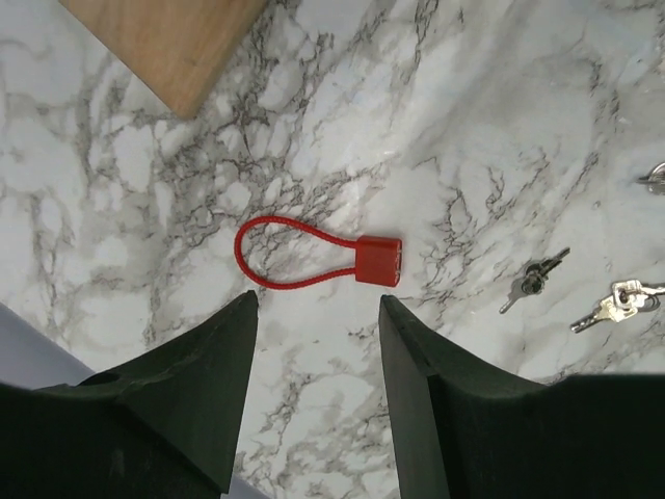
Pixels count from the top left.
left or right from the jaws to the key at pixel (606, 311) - right
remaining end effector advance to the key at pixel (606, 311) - 66 mm
